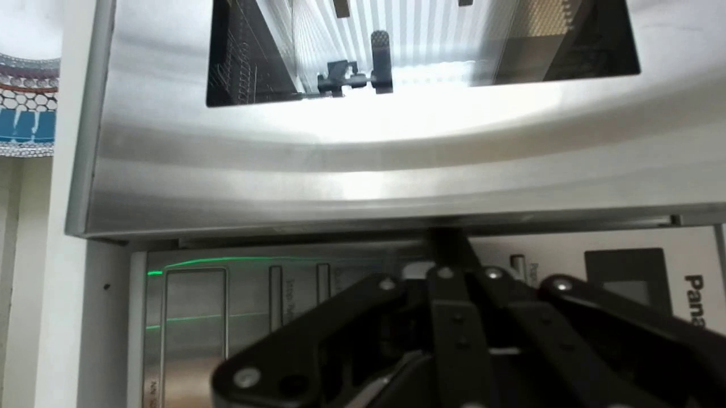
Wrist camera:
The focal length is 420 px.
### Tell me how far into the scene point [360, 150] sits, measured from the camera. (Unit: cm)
About 15.9 cm from the camera.

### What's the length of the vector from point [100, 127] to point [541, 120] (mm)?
That's roughly 173 mm.

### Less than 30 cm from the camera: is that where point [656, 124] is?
Yes

